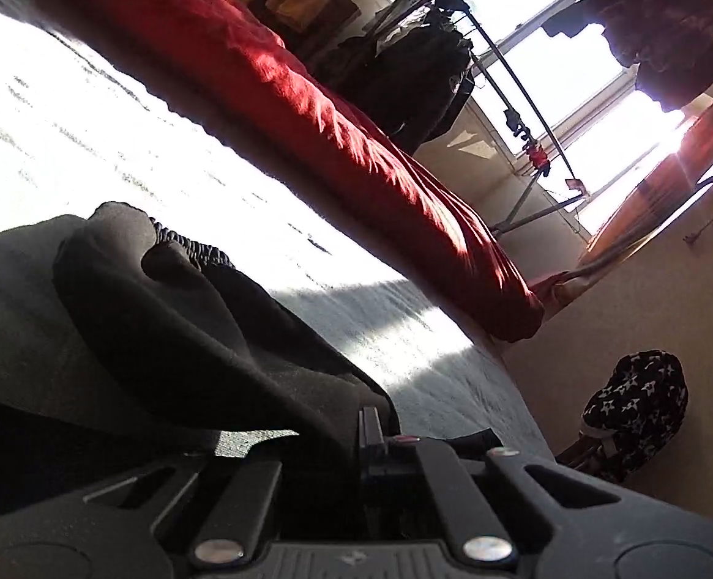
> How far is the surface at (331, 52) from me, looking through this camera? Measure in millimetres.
approx. 1844 mm
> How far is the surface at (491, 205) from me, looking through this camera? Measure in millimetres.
approx. 2827 mm
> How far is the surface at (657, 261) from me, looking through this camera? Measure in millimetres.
approx. 1762 mm
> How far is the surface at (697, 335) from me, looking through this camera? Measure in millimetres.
approx. 1475 mm
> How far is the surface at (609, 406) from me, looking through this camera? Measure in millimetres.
approx. 1270 mm
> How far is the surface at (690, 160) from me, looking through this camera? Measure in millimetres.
approx. 1638 mm
